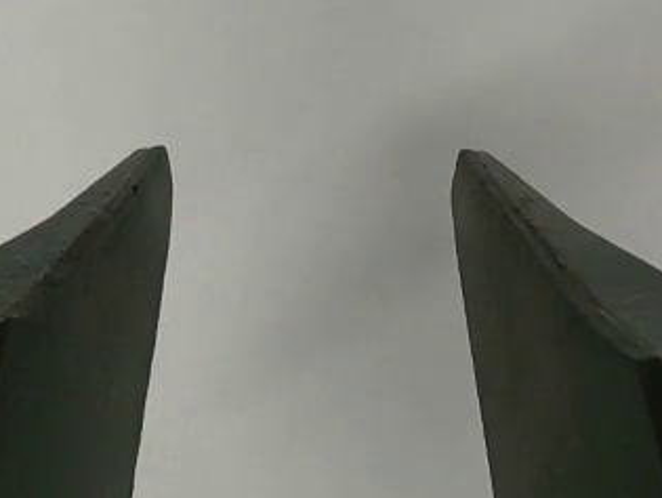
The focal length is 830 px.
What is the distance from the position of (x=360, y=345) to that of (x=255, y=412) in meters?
0.040

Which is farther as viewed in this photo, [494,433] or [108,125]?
[108,125]

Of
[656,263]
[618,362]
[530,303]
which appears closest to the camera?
[618,362]

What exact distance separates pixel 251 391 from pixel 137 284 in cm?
14.5

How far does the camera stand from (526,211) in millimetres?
114

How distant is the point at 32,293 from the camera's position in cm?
8.6

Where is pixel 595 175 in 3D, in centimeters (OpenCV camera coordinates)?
(8.5, -2.4, 26.7)

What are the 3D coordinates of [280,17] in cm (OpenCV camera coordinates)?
(-1.7, -8.0, 27.8)

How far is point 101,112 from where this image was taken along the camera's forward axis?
277 mm

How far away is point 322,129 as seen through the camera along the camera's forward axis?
0.899 feet

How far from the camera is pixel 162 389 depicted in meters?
0.268

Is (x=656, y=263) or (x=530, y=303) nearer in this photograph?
(x=530, y=303)

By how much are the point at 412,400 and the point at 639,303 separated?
0.597 feet

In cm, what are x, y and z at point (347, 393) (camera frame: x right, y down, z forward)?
(0.5, 4.6, 26.5)

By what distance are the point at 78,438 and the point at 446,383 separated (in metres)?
0.177

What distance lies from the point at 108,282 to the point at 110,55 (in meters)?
0.189

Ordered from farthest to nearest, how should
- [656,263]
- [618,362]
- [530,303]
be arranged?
[656,263]
[530,303]
[618,362]

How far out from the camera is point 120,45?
0.918ft

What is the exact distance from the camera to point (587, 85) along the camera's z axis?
0.270 meters

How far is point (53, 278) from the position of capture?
91 millimetres

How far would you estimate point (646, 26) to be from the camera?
27.1 cm

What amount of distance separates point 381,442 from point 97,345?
0.169 metres
